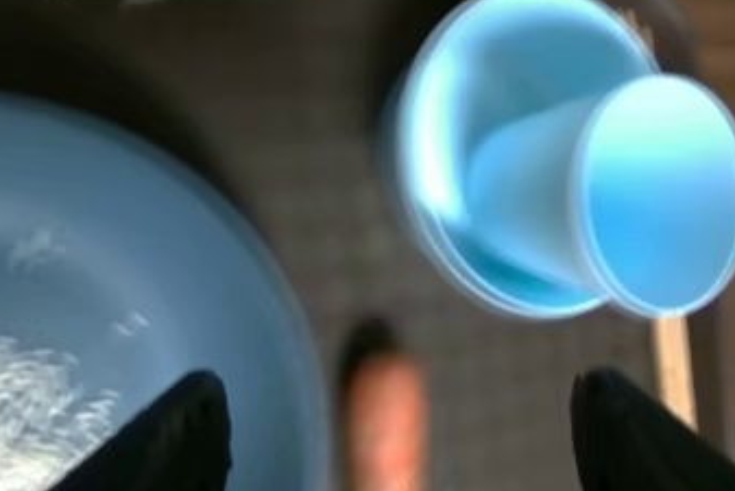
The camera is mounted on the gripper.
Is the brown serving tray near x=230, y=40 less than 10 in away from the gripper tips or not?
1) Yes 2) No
1)
